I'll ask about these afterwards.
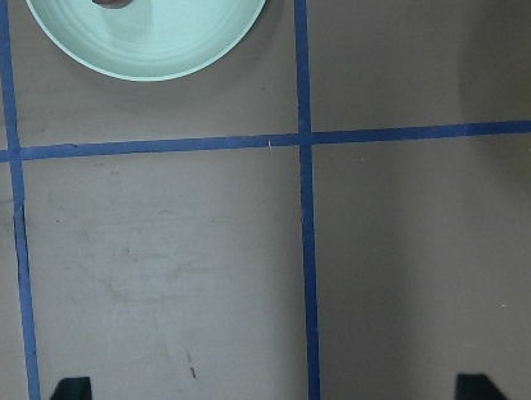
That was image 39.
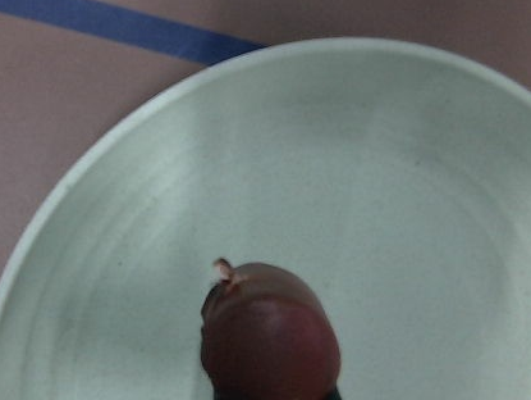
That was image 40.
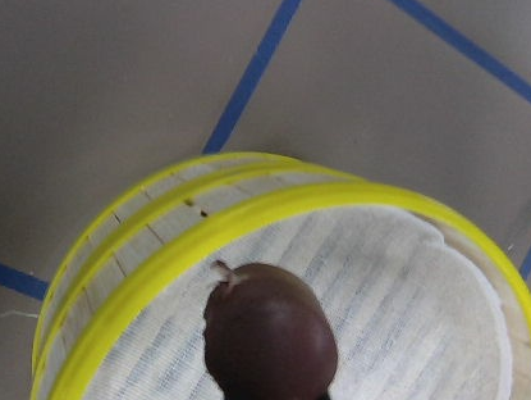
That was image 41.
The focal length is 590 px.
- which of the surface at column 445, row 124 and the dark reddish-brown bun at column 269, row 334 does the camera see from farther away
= surface at column 445, row 124
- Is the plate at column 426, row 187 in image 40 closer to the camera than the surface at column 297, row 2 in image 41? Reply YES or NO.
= YES.
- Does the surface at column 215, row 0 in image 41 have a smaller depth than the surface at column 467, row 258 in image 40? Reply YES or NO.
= NO.
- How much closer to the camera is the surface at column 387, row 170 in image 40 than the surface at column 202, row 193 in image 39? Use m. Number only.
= 0.307
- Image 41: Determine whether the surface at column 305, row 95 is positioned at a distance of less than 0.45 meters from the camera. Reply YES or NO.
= YES.
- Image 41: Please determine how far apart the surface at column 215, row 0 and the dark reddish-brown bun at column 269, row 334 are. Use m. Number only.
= 0.230
